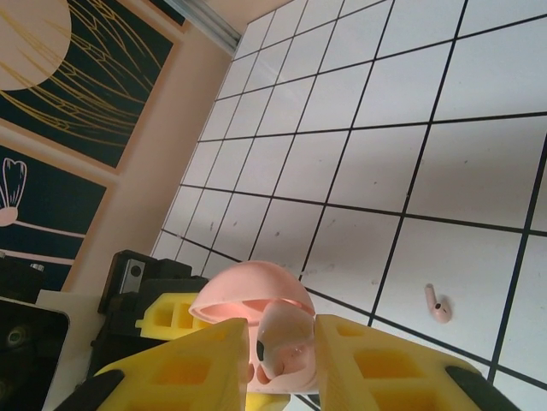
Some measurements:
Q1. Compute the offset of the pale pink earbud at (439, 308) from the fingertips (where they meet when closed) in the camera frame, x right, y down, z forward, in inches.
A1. (5.1, 1.7, 6.7)

